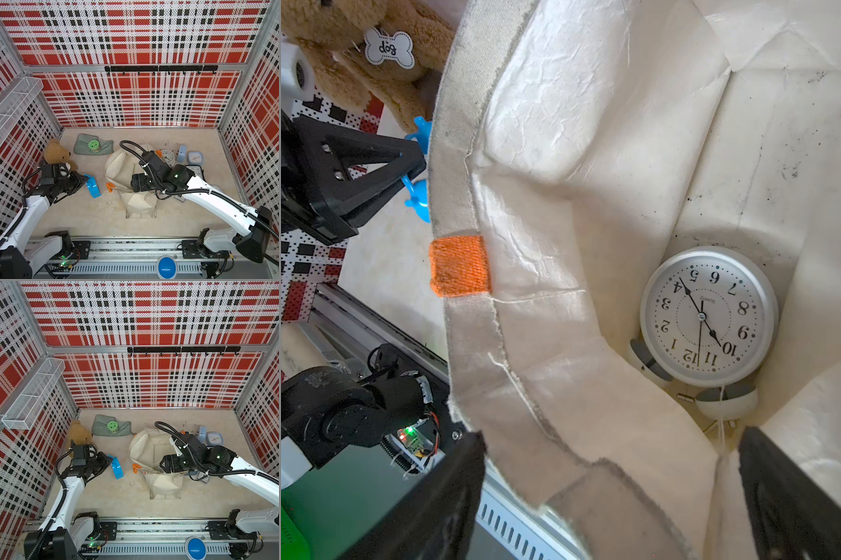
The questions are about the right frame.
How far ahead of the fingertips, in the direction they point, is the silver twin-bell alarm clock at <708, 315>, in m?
0.152
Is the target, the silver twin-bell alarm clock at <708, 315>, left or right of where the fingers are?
right
